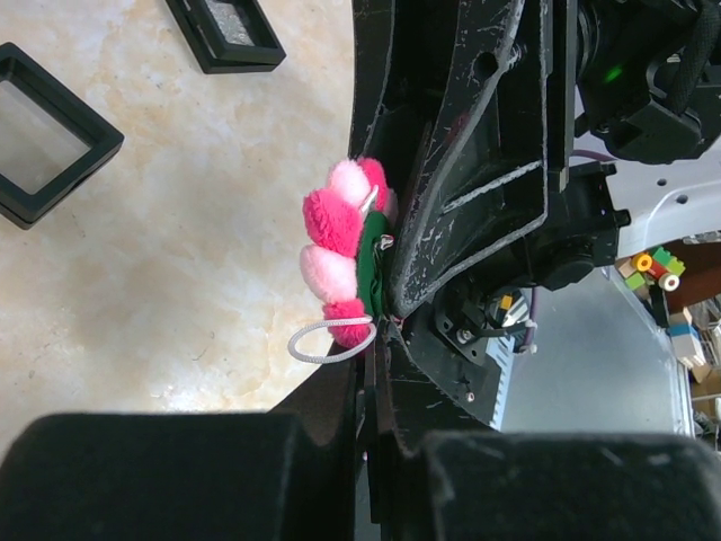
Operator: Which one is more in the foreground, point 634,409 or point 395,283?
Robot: Point 395,283 is in front.
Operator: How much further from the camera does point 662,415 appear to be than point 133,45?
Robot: Point 662,415 sits 15.1 inches further back.
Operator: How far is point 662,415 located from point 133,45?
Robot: Approximately 31.4 inches.
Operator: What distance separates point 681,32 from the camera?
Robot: I'd say 8.6 inches.
